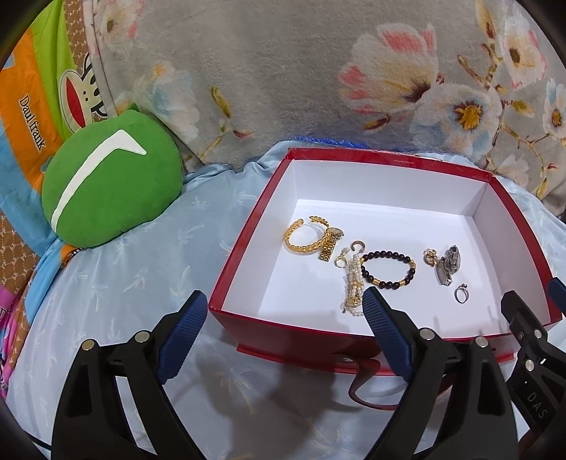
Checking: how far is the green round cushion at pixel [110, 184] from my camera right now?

about 310 millimeters

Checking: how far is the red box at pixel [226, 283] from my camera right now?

about 153 millimeters

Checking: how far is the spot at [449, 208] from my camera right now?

about 278 millimeters

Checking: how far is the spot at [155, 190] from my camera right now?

about 369 millimeters

